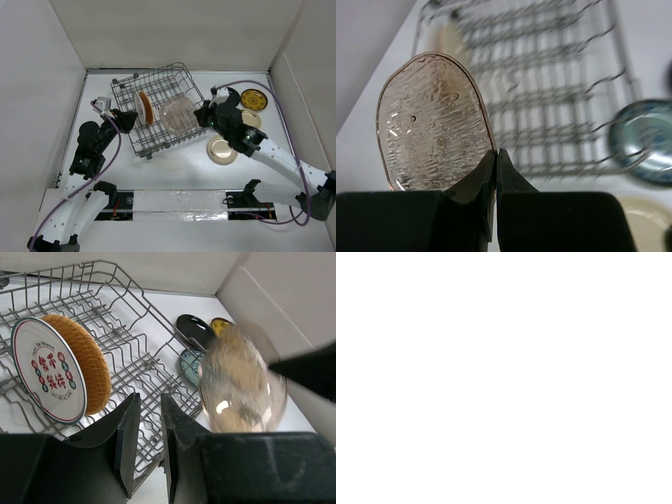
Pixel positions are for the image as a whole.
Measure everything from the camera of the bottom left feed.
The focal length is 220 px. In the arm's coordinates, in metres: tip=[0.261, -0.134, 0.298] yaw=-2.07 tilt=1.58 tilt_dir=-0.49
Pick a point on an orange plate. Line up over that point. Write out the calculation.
Orange plate: pixel (97, 369)
Where the gripper would land: (83, 486)
Offset right in the picture ≈ -0.028 m (measured in the arm's xy plane; from this camera angle, the point appears right of the landing spot)
Offset up in the picture ≈ 0.121 m
Picture right, in the arm's axes = (cos(yaw), sin(yaw)) = (cos(-2.07), sin(-2.07)) = (-0.479, -0.878)
Picture up, in the arm's axes = (-sin(yaw), cos(yaw)) = (0.878, -0.479)
Move = offset right · picture right + offset up · picture up = -0.028 · (-0.479, -0.878) + 0.121 · (0.878, -0.479) = (0.120, -0.033) m
New position = tip + move = (0.261, -0.134) + (0.120, -0.033) = (0.381, -0.167) m
Distance to move = √(0.120² + (-0.033)²) = 0.124 m
Already lined up (within 0.02 m)? 0.124 ≥ 0.02, so no
